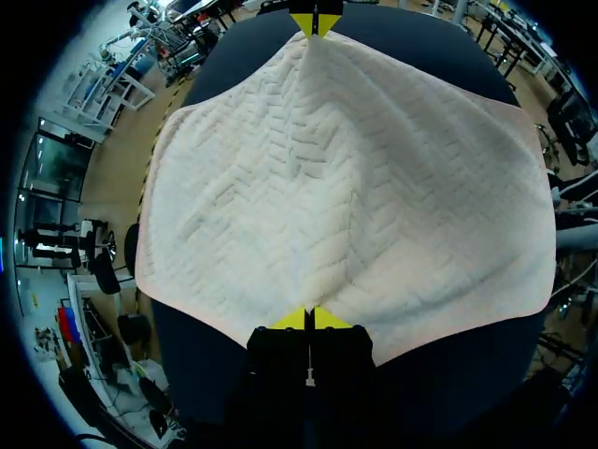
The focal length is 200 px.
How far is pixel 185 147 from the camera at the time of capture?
0.775 ft

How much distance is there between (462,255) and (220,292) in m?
0.230

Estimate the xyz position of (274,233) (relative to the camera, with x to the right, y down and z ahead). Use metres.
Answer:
(-0.028, 0.001, 0.170)

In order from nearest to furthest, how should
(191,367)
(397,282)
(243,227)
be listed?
(397,282) → (243,227) → (191,367)

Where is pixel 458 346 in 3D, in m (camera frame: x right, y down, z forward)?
(0.170, 0.129, 0.145)

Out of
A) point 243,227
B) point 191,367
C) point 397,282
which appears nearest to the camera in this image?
point 397,282

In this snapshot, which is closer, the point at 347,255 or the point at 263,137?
the point at 347,255

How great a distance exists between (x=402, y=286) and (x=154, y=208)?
340 millimetres

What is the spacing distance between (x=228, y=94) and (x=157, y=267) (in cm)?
27.6

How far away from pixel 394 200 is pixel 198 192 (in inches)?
8.48

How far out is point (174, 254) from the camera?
201mm

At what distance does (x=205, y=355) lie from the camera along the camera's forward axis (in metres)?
0.210

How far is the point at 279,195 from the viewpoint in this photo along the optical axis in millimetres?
173

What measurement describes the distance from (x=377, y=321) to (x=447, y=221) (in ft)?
0.339

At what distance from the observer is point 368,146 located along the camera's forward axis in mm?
158

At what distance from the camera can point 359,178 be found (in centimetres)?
15.4

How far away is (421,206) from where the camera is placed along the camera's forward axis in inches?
5.80

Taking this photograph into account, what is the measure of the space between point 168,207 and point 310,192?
0.700 feet

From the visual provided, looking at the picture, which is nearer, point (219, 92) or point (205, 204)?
point (205, 204)

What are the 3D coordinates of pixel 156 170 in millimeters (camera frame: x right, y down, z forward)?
(-249, -101, 247)

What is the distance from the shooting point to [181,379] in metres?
0.215

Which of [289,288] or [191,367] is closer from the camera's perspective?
[289,288]

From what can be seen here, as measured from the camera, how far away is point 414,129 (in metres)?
0.151
